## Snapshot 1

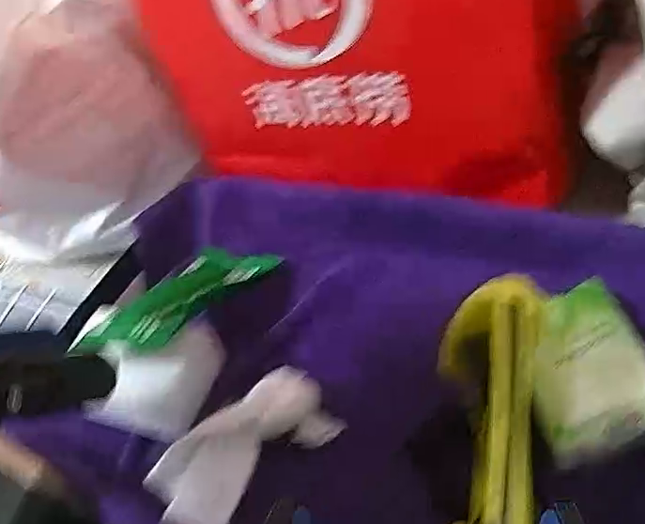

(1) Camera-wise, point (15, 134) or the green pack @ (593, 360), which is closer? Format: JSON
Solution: {"answer": "green pack @ (593, 360)"}
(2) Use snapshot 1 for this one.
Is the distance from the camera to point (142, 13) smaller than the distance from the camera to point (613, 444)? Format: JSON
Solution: {"answer": false}
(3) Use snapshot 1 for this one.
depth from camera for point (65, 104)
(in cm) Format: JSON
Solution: {"answer_cm": 34.8}
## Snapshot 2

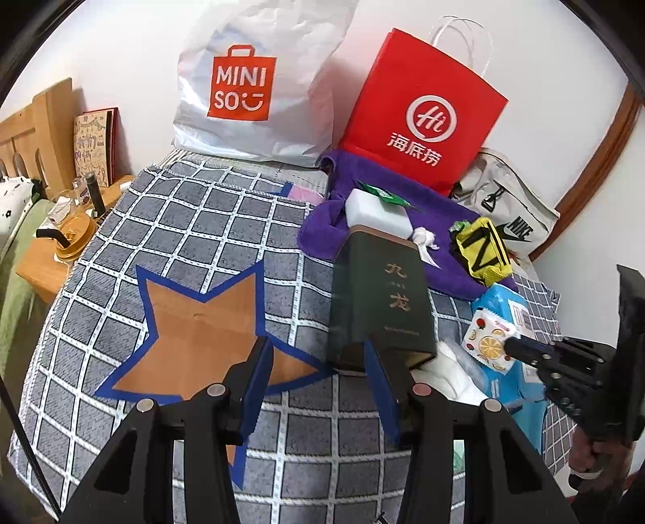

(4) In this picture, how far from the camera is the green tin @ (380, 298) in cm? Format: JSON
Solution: {"answer_cm": 18.4}
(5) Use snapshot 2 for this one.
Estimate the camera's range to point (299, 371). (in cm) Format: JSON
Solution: {"answer_cm": 19.5}
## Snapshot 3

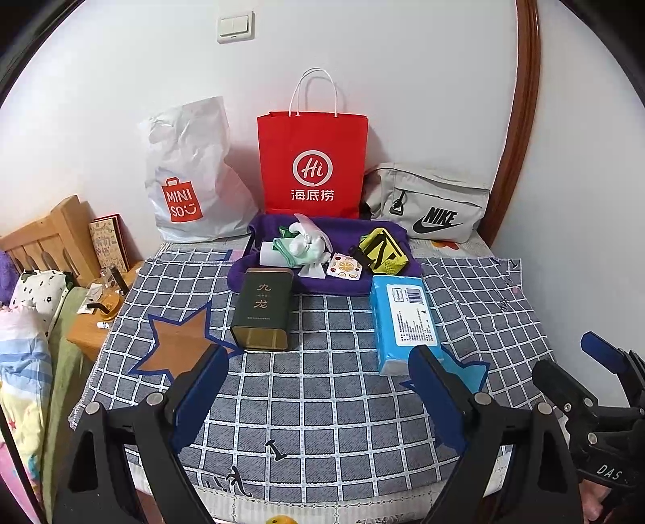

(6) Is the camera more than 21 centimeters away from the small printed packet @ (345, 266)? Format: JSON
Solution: {"answer": true}
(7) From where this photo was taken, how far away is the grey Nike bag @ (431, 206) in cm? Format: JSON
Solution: {"answer_cm": 53.4}
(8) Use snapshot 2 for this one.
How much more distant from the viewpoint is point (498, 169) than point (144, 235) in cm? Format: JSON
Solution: {"answer_cm": 14.7}
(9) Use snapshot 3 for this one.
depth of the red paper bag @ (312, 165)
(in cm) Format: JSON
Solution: {"answer_cm": 48.8}
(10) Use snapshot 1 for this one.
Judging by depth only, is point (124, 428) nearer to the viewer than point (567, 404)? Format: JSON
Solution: {"answer": false}
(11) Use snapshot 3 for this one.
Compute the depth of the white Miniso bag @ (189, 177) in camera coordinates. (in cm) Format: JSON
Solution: {"answer_cm": 40.1}
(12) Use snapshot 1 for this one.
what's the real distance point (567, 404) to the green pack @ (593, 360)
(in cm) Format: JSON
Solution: {"answer_cm": 2.1}
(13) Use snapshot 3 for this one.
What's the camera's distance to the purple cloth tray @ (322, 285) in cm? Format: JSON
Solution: {"answer_cm": 42.6}
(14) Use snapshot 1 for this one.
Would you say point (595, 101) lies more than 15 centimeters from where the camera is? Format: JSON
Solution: {"answer": true}
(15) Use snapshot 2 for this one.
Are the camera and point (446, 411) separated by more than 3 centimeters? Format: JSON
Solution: {"answer": true}
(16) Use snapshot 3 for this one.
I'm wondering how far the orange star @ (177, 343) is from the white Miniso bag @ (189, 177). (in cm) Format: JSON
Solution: {"answer_cm": 30.4}
